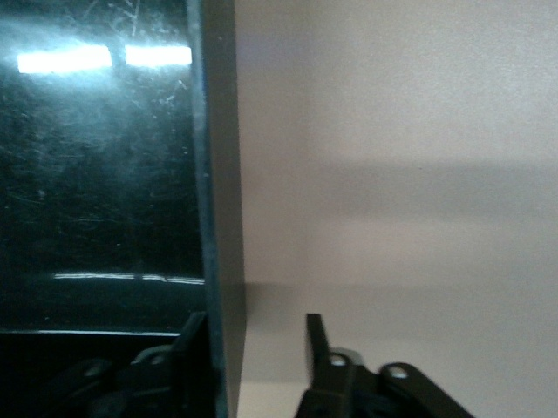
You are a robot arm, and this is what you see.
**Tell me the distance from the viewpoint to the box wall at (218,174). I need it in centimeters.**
11.2

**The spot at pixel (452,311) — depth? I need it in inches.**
8.2

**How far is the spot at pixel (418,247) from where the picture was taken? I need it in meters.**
0.199

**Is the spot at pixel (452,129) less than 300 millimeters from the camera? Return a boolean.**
True

